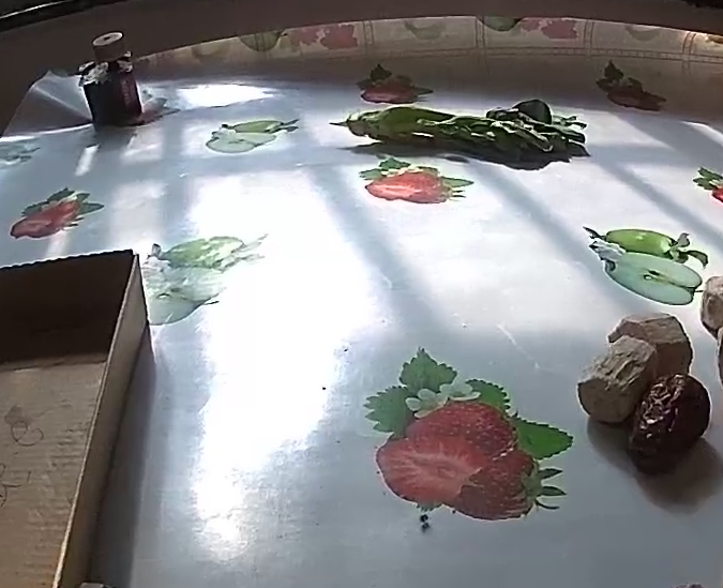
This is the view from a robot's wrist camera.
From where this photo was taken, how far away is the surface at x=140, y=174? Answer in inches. around 20.2 inches
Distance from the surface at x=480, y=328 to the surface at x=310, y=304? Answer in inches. around 3.3 inches
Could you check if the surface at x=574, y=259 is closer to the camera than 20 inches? yes
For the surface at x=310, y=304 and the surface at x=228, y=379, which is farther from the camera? the surface at x=310, y=304
